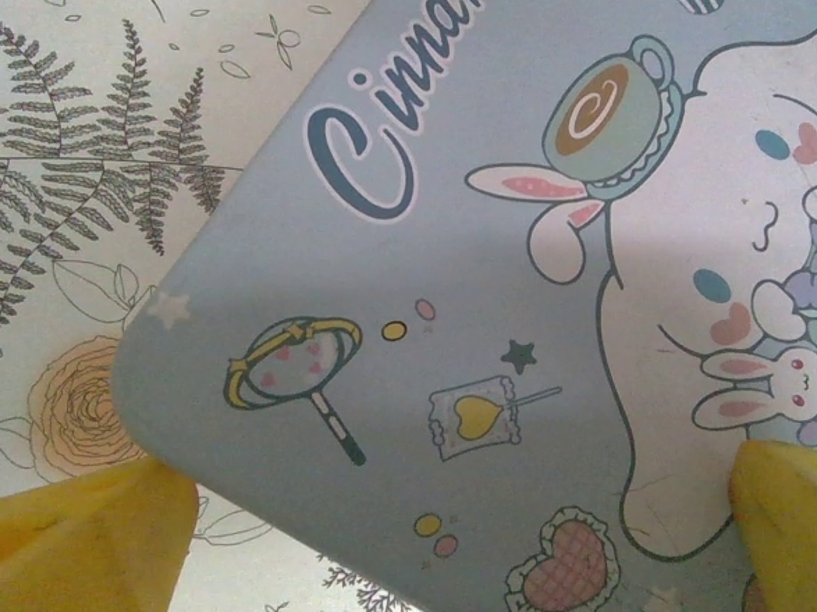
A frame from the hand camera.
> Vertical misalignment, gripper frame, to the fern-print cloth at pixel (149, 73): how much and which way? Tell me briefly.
About 0.056 metres up.
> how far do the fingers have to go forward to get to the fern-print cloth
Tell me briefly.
0.111 metres more.
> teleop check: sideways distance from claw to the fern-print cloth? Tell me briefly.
Roughly 0.097 metres left for the fern-print cloth.
